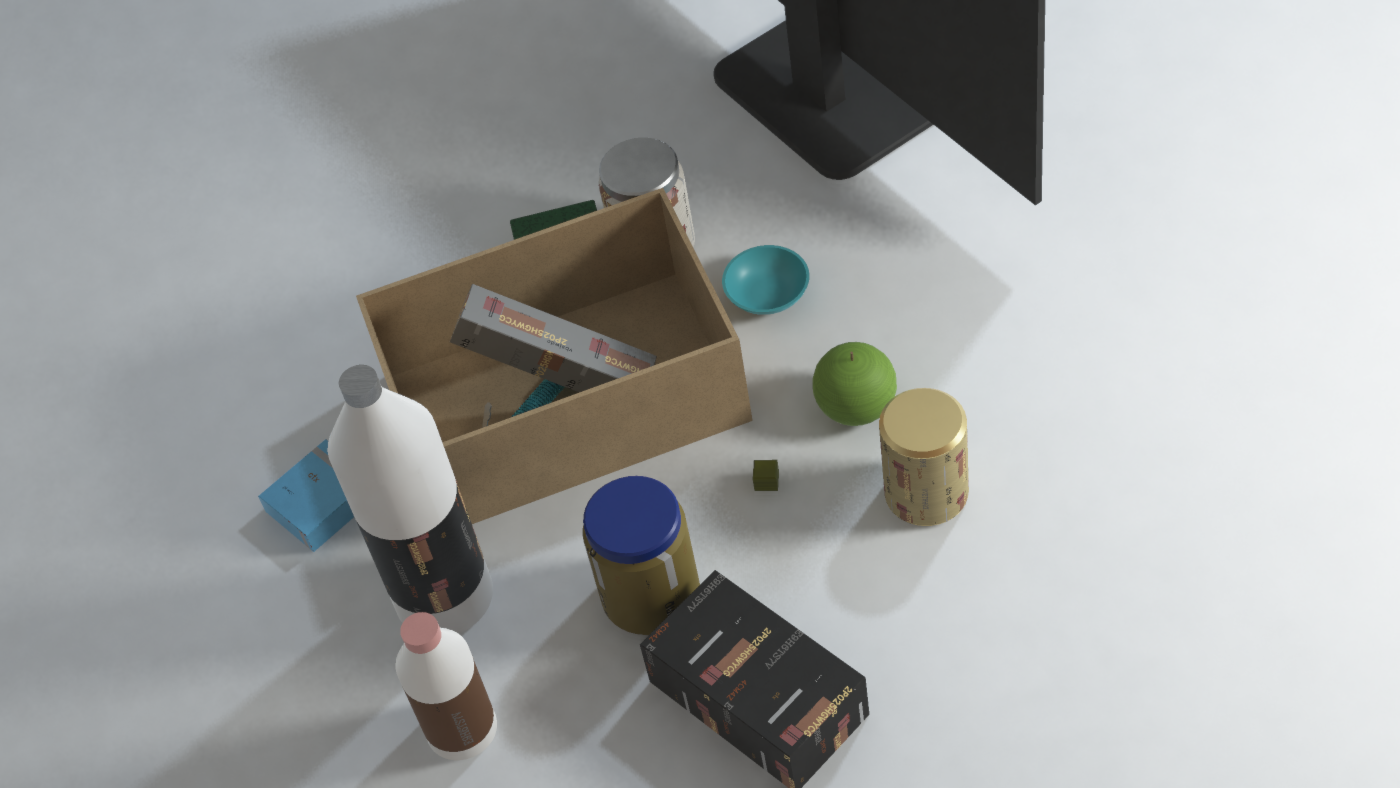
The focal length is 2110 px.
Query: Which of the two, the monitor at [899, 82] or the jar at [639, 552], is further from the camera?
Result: monitor
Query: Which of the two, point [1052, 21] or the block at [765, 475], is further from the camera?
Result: point [1052, 21]
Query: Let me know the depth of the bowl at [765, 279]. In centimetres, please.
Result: 203
